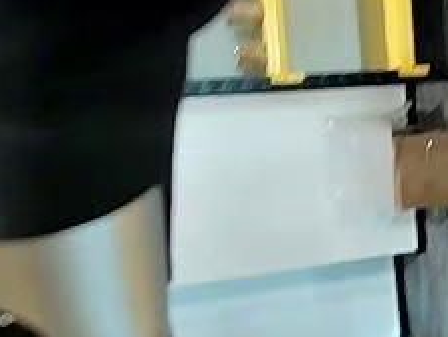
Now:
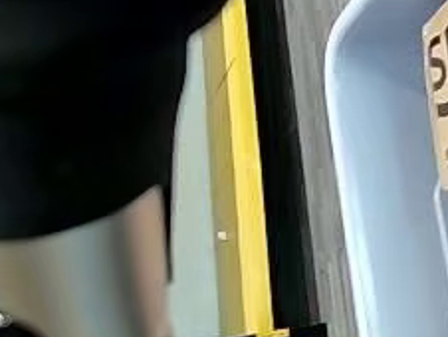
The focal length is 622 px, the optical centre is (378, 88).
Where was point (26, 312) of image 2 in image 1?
on the gripper
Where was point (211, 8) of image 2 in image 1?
on the gripper
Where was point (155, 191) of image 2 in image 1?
on the gripper
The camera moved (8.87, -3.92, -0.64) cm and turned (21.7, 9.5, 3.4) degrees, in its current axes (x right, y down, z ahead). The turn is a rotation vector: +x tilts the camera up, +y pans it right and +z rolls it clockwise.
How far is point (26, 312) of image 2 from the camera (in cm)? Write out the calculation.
In image 1: it moves with the camera, so can't triangulate
Estimated depth ~ 6.6 cm
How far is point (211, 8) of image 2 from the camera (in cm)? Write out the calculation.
In image 1: it moves with the camera, so can't triangulate
Estimated depth ~ 6.4 cm
